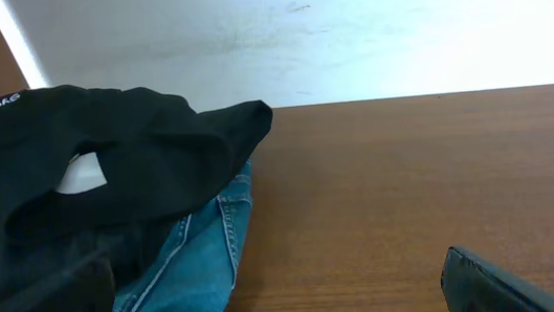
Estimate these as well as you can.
Input: How long would a straight line from the denim seen at x=196, y=261 to the black fabric seen at x=102, y=166 be? Report lengths in centimeters. No need to be exact. Say it as you would aloud.
Output: Eleven centimetres
Input: Tell me how far into the scene the denim seen at x=196, y=261 sits, measured from the camera. Report lengths in centimeters. No need to be exact. Say it as you would aloud.
Output: Twenty-eight centimetres
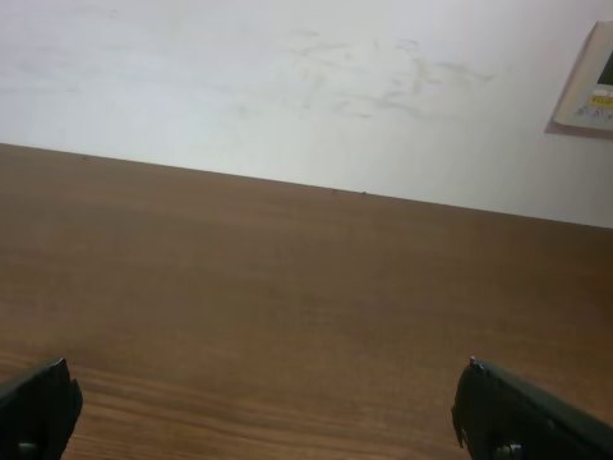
Input: How long would a straight line from the white wall seen at x=243, y=77 to pixel x=285, y=22 be? Report lengths in centimeters. No need to be exact. Say it as you would aloud.
Output: Nine centimetres
Input: Tell me how far into the scene the white wall seen at x=243, y=77 sits, measured from the camera. Report lengths in centimeters. No need to be exact. Say it as you would aloud.
Output: Fifty-five centimetres
